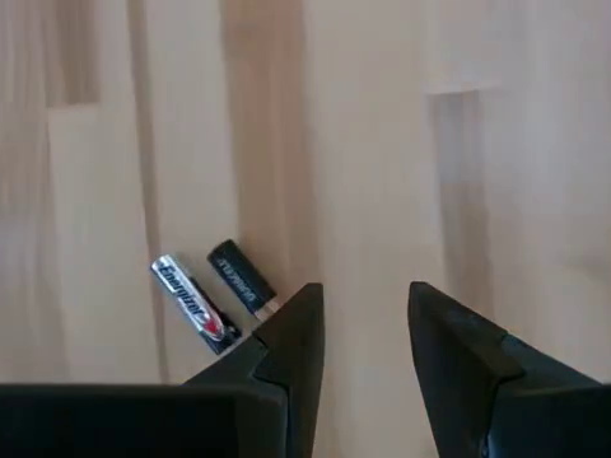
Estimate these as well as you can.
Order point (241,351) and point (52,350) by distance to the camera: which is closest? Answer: Point (241,351)
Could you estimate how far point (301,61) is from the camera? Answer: 0.186 metres
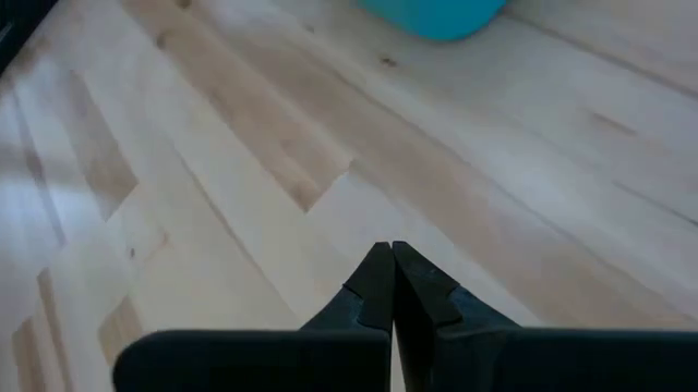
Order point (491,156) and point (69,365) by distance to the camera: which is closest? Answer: Point (491,156)
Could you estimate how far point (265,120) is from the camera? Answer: 0.247 metres
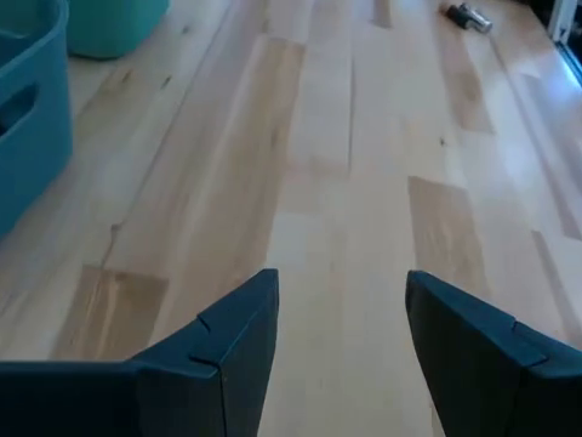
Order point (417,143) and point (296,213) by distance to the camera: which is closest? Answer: Point (296,213)
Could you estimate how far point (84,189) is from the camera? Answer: 0.214 metres
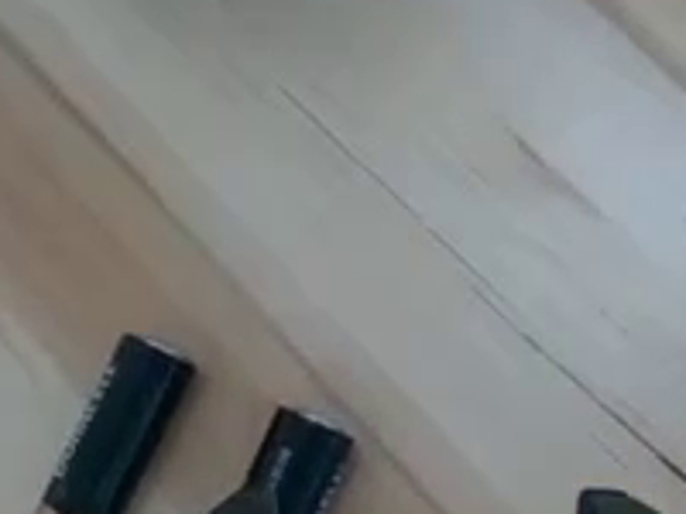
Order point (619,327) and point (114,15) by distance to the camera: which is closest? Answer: Point (619,327)
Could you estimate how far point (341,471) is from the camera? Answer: 0.179 metres
